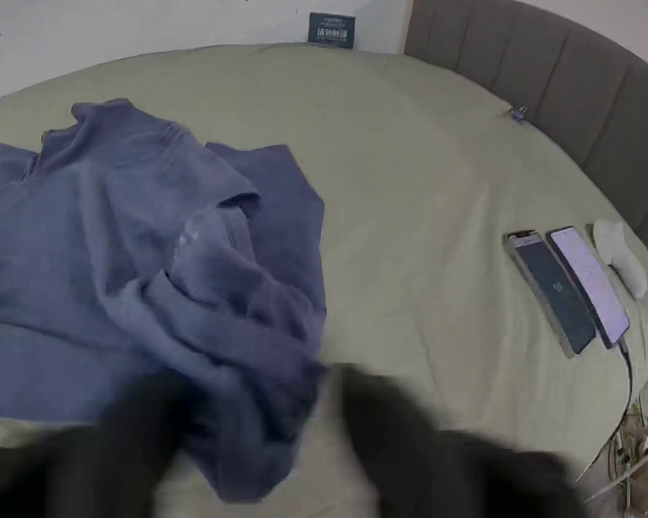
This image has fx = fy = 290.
the spot at [318, 106] observed depth ... 15.5 inches
camera depth of the spot at [333, 292] ... 8.0 inches
sensor-to-spot at [351, 50] distance ... 30.2 inches
lens-to-spot at [513, 190] distance ... 13.1 inches
the spot at [333, 292] to the spot at [351, 50] dist ... 35.3 inches
